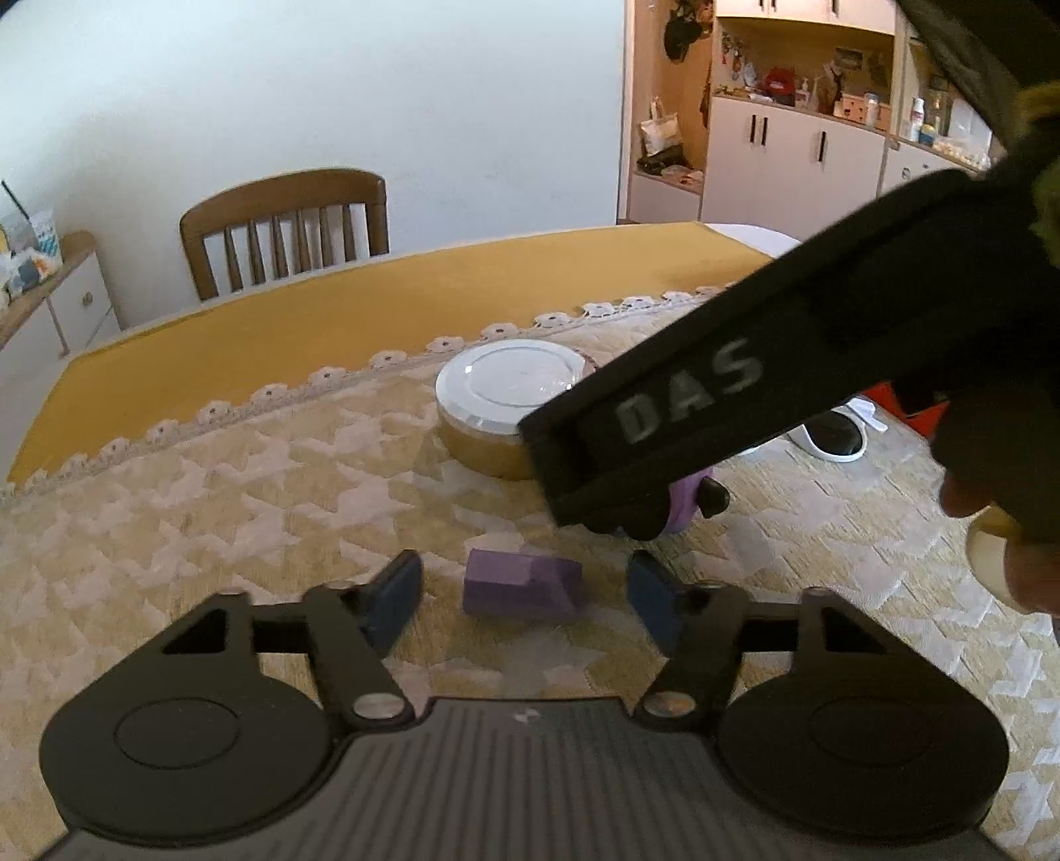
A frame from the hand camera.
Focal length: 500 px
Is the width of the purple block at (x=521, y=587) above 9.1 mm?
Yep
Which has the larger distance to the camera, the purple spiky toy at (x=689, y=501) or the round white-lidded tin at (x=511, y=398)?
Probably the round white-lidded tin.
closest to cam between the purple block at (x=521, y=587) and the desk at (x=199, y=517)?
Pretty sure it's the purple block.
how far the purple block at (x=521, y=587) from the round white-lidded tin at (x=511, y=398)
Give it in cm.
Looks like 8 cm.
